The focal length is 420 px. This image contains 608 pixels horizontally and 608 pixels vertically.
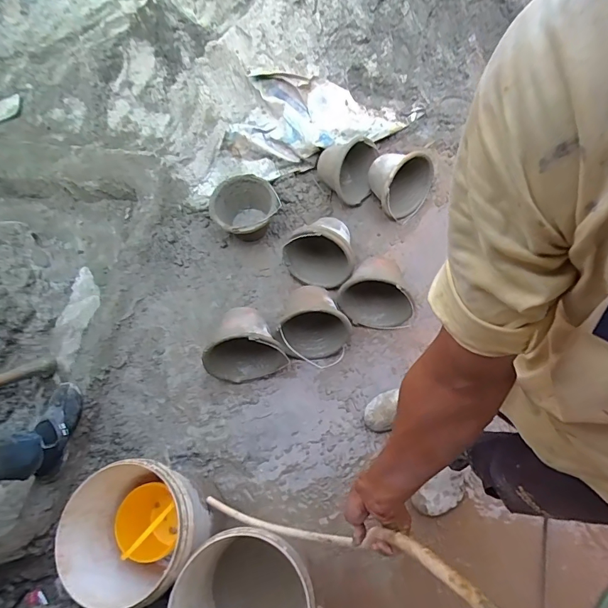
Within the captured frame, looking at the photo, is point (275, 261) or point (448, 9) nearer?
point (275, 261)

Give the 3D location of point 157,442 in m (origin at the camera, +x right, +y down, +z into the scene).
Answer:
(-0.466, 0.440, 1.334)

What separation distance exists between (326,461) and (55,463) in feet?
2.59

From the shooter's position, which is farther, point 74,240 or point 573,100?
point 74,240

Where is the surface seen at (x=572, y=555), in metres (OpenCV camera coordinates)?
(0.734, 0.688, 1.155)

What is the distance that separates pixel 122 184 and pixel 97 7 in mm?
1192

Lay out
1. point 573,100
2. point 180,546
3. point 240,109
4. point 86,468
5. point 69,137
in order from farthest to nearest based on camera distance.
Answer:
point 69,137, point 240,109, point 86,468, point 180,546, point 573,100

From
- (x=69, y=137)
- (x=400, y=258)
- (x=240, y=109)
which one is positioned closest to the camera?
(x=400, y=258)

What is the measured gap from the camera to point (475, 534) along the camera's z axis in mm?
1199

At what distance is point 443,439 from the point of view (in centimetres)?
44.6

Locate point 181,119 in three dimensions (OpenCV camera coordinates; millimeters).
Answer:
(-553, -831, 1900)

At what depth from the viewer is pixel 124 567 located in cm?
103.4

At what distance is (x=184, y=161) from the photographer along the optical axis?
180.9 cm

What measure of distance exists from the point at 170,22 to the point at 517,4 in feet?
5.06

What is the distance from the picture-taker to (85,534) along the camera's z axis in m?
1.05

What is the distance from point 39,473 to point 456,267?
1.34 metres

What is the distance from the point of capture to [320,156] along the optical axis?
5.426 ft

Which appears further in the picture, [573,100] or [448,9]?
[448,9]

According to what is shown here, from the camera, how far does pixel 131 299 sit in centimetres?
148.6

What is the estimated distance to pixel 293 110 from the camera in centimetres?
168.5

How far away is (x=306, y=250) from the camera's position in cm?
146.6

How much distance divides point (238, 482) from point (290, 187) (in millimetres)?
1097

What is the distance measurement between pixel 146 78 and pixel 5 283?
1119mm
